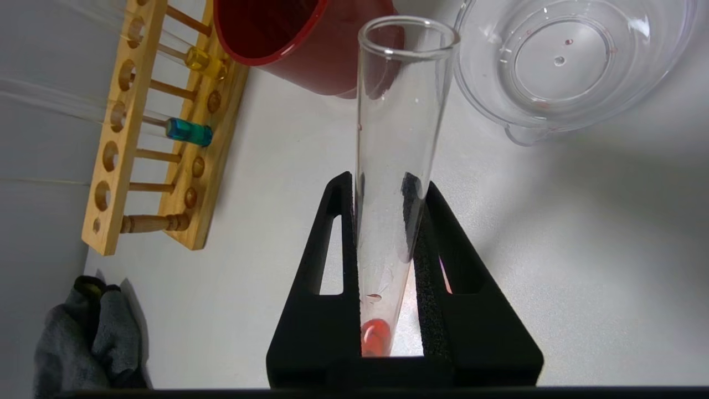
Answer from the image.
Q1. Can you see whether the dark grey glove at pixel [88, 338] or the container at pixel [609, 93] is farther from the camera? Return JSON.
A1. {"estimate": "dark grey glove"}

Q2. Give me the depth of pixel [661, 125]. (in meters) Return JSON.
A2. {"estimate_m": 0.163}

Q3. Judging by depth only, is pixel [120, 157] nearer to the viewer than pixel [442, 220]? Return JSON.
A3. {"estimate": false}

